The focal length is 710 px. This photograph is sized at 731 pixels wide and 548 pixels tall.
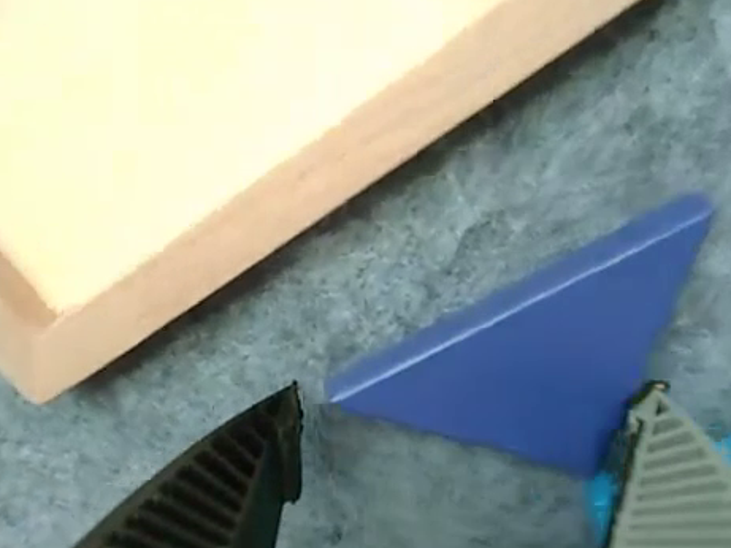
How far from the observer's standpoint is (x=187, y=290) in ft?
0.358

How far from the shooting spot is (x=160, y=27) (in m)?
0.103

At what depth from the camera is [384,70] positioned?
0.105 metres

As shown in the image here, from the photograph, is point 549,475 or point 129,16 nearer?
point 129,16

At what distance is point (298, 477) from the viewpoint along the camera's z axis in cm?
11.8

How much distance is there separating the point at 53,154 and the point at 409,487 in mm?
83

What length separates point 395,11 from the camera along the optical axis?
0.337 feet

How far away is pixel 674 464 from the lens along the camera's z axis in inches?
3.86

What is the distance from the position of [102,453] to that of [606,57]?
107mm

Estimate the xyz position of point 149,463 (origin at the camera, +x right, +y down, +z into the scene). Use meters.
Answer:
(-0.040, 0.035, 0.129)

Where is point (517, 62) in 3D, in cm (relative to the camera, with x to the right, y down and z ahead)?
(2.1, -2.9, 10.0)

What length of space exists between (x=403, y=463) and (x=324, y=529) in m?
0.021

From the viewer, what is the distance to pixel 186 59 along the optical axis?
0.104 meters

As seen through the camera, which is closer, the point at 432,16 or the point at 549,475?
the point at 432,16

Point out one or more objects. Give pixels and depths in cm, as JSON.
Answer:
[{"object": "dark blue triangle", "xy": [547, 360], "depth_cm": 11.1}]

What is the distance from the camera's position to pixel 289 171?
103mm

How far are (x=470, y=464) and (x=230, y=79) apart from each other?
0.077 m

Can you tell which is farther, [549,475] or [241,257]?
[549,475]
